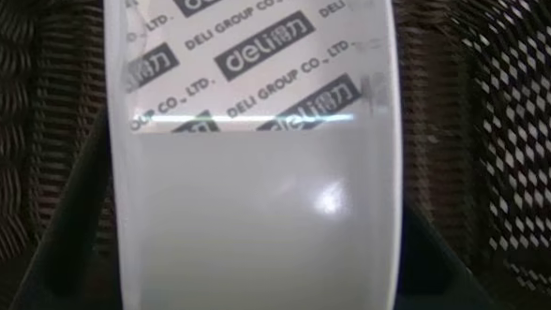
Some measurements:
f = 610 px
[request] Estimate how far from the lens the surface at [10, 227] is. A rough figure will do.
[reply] 27 cm
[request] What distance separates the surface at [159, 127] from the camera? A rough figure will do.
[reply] 7 cm
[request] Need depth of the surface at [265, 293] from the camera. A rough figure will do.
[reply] 8 cm
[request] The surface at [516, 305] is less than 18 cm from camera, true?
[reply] no
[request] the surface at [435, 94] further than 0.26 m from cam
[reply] yes
